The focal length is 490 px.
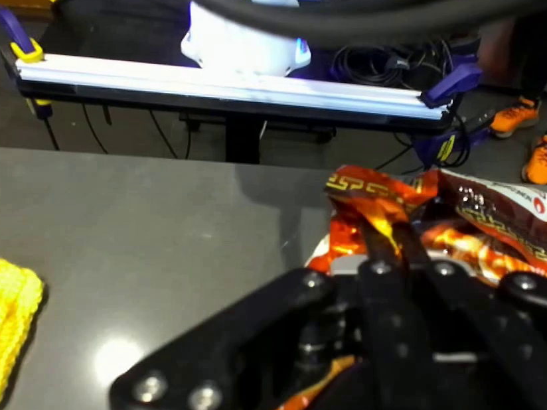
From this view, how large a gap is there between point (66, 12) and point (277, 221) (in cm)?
47.2

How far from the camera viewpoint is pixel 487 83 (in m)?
2.247

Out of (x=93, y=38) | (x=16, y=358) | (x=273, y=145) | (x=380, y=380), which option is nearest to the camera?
(x=380, y=380)

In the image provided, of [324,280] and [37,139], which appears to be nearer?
[324,280]

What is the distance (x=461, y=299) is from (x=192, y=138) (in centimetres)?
174.0

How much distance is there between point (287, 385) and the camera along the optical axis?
116mm

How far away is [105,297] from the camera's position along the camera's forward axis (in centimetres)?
49.4

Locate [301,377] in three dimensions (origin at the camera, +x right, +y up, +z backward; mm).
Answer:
(7, -42, -120)

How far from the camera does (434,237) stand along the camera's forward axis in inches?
6.06

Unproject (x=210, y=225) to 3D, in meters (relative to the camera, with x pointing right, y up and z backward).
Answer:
(-0.070, -0.023, -0.552)

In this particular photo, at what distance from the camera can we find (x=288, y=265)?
0.528 metres

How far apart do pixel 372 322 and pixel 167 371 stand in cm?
4.0

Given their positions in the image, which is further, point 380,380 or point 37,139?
point 37,139

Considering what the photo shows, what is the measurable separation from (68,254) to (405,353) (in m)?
0.494

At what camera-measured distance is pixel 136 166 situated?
597mm

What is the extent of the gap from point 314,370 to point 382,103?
22.78 inches

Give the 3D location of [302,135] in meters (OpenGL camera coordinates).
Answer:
(0.111, 0.268, -1.850)

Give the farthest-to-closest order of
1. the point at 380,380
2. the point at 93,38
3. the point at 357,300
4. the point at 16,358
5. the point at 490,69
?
the point at 490,69 > the point at 93,38 > the point at 16,358 > the point at 357,300 > the point at 380,380

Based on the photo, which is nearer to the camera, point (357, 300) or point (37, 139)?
point (357, 300)

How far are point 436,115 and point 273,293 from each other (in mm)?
611

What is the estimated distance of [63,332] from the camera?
0.471m

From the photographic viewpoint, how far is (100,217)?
54.9 cm

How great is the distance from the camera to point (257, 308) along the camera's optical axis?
109mm
